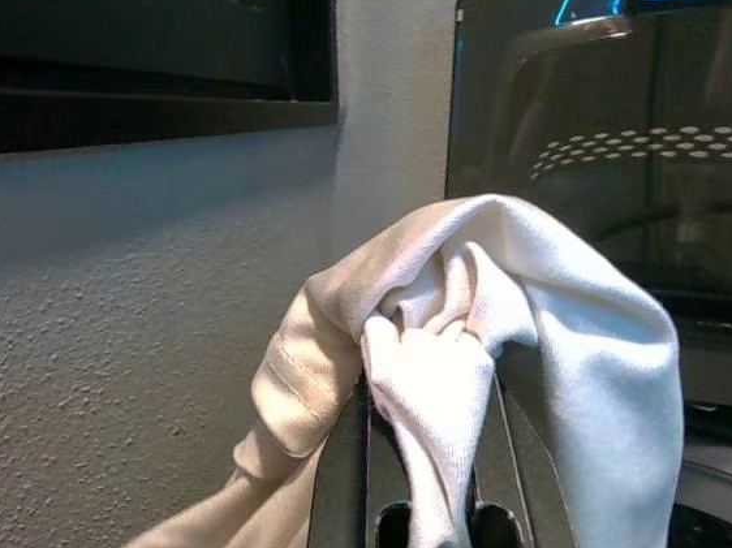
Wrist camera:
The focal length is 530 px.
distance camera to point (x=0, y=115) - 23.8 centimetres
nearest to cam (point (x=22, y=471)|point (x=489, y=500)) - Point (x=489, y=500)
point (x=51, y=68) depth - 28.2 centimetres
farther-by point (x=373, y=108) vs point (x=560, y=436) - 56.8 centimetres
